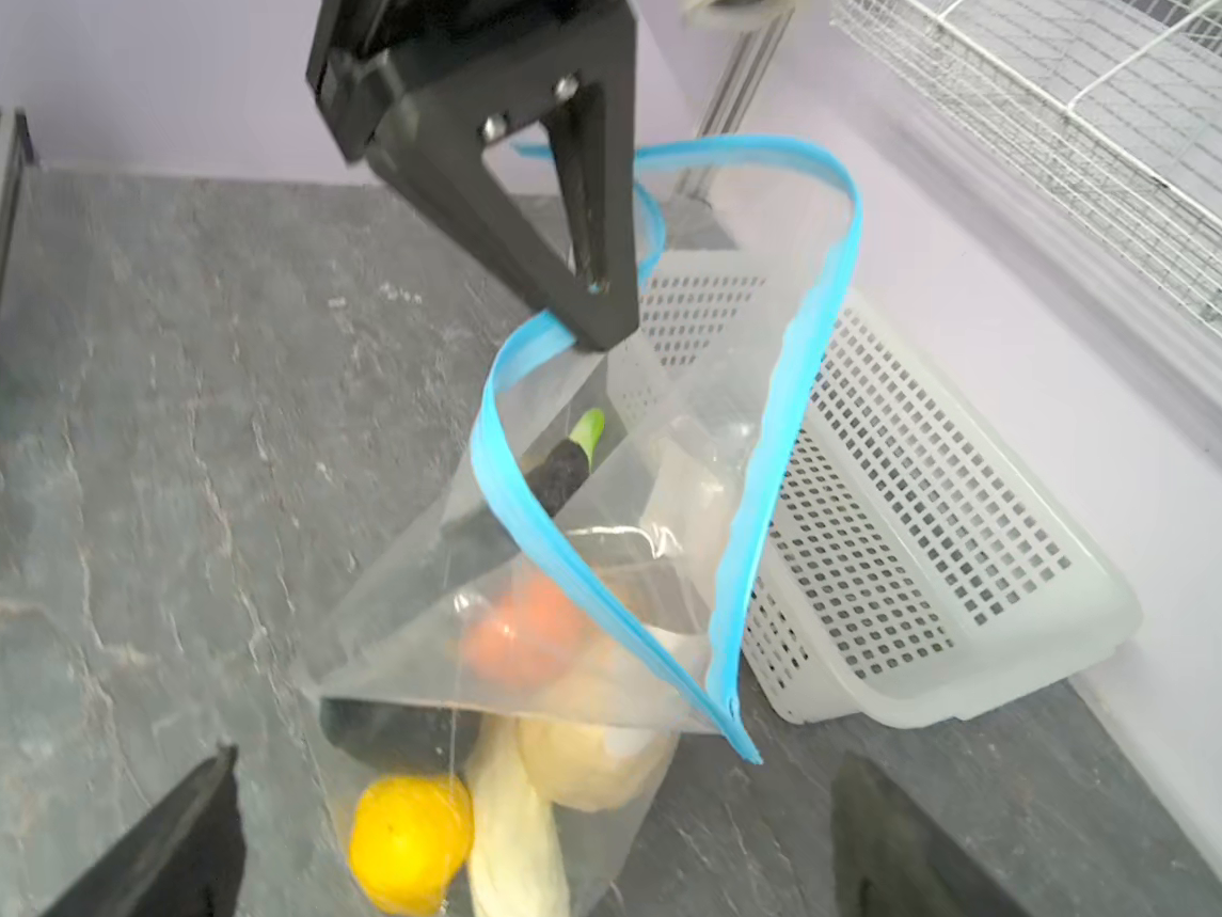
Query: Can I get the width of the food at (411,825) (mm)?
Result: ~55 millimetres.
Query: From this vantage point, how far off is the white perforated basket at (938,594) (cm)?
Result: ~54.6 centimetres.
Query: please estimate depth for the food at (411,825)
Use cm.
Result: ~31.1 centimetres.
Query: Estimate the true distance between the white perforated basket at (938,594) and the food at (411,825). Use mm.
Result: ~432 millimetres.
